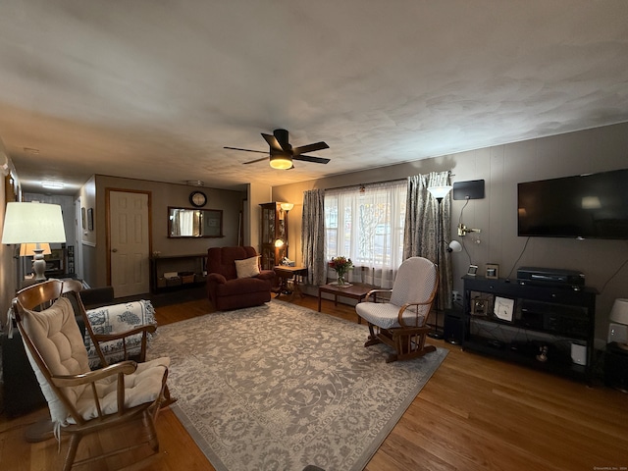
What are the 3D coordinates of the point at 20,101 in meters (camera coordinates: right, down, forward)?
(-2.41, -1.10, 2.04)

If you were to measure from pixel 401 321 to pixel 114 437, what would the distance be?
2.52m

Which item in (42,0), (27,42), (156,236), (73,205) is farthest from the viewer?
(73,205)

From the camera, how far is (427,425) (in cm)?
179

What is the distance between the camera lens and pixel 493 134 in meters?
2.79

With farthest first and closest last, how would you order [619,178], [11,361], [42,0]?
[619,178] → [11,361] → [42,0]

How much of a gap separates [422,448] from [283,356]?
4.95 ft

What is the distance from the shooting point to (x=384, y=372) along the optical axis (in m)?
2.45

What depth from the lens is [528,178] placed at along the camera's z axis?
9.55ft

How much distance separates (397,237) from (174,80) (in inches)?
135

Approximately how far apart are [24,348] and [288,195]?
14.9 ft

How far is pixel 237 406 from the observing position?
1.94 meters

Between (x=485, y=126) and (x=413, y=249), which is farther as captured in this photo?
(x=413, y=249)

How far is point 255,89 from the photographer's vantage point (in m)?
1.90

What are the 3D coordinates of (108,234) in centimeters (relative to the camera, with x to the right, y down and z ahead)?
(-410, -3, 497)

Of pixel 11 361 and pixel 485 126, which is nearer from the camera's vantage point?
pixel 11 361

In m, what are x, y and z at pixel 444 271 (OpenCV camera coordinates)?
(1.82, 0.50, 3.46)

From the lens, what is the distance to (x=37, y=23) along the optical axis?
127 cm

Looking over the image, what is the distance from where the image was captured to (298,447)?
5.21ft

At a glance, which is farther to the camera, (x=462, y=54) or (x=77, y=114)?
(x=77, y=114)

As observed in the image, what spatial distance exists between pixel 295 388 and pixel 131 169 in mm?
4615

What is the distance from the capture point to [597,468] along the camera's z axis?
1468mm

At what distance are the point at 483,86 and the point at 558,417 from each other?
8.35 ft
